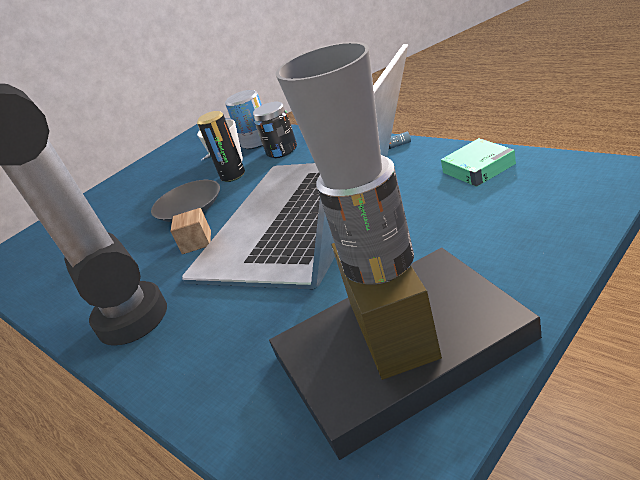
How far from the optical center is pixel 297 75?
0.50 metres

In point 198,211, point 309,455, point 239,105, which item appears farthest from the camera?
point 239,105

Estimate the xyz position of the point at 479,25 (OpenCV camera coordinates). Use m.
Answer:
(1.234, -1.659, 4.438)

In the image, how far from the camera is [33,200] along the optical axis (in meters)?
0.69

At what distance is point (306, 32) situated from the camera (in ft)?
12.61

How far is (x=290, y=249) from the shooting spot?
86.3cm

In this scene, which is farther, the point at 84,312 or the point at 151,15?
the point at 151,15

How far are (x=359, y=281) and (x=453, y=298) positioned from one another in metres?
0.15

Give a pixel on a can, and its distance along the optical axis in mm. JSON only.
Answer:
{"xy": [244, 117], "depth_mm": 1215}

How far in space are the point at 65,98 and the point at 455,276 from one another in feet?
10.55

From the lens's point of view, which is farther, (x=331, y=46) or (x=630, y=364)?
(x=630, y=364)

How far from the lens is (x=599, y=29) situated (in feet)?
12.14

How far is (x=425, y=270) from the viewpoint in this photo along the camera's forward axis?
2.317ft

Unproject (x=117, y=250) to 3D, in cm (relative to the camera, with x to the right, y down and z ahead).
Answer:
(-26.7, 1.4, 75.6)

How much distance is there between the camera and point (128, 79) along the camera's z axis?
343.5cm

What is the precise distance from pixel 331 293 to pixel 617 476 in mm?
1033

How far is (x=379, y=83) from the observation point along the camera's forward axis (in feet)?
2.56

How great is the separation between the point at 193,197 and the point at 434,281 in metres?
0.60
